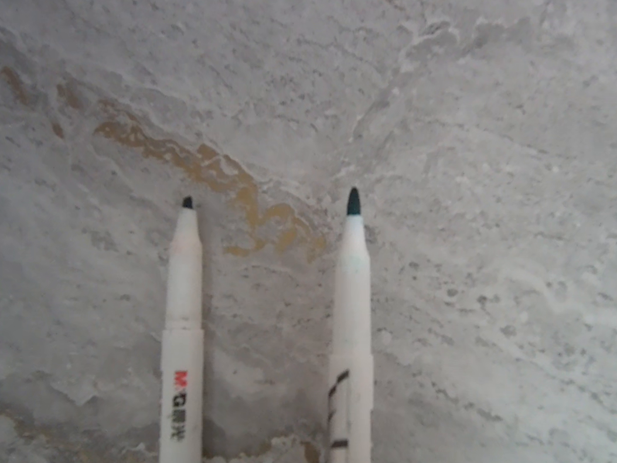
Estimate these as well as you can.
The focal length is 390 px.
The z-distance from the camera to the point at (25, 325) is 11.4 cm.
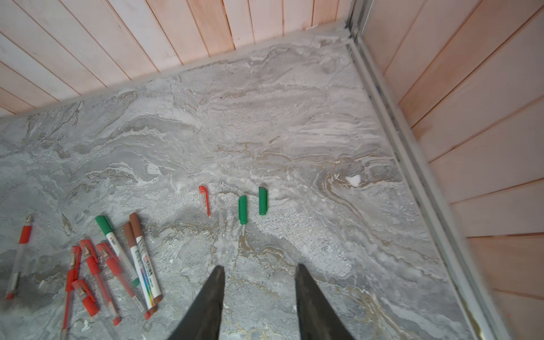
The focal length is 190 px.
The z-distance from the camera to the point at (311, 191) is 30.4 cm.
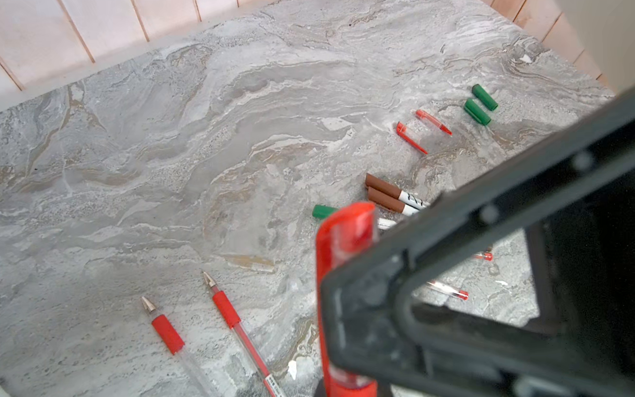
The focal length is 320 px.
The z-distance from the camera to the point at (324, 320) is 6.3 cm.
